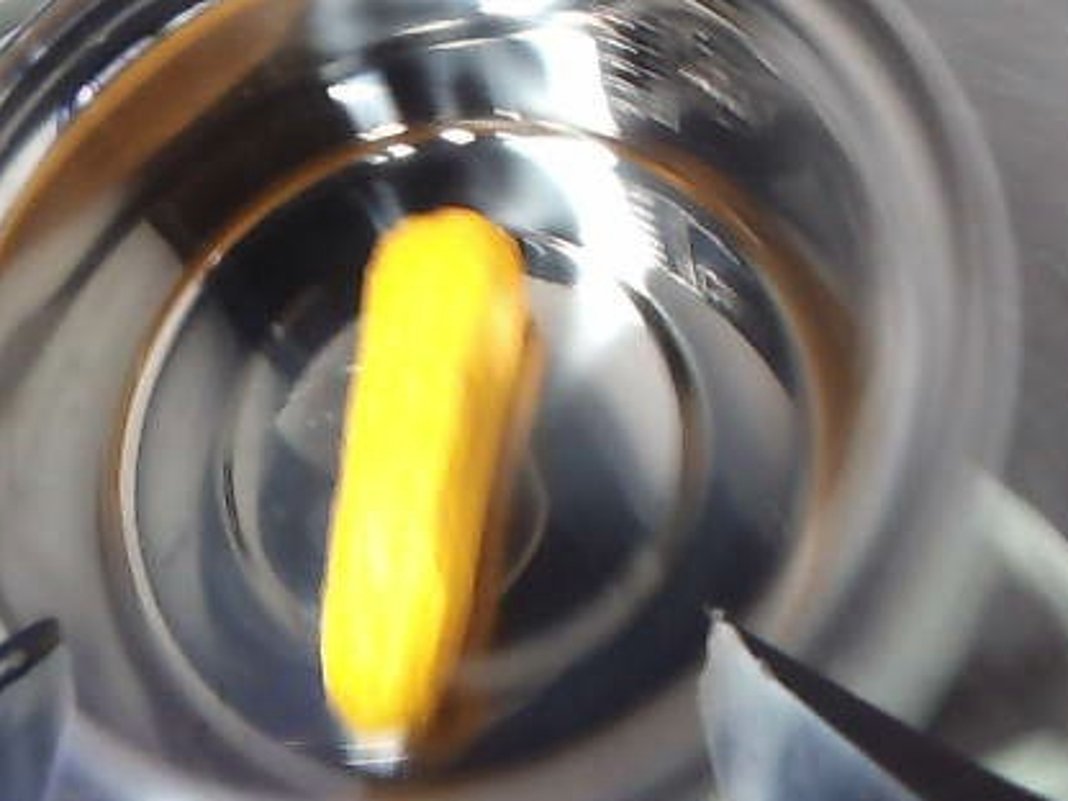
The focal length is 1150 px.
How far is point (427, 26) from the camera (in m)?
0.30
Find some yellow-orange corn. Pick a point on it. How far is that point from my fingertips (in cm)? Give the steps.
Where the fingertips would meet: at (386, 648), depth ≈ 13.4 cm
Yellow-orange corn: at (430, 468), depth ≈ 26.8 cm
Ahead = object depth - fingertip depth = 26.8 - 13.4 = 13.4 cm
Right of the fingertips ≈ 1.0 cm
Down from the fingertips ≈ -1.6 cm
Distance = sqrt(ahead^2 + right^2 + down^2) = sqrt(13.4^2 + 1.0^2 + (-1.6)^2) = 13.5 cm
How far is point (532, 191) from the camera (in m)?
0.32
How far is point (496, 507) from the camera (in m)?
0.29
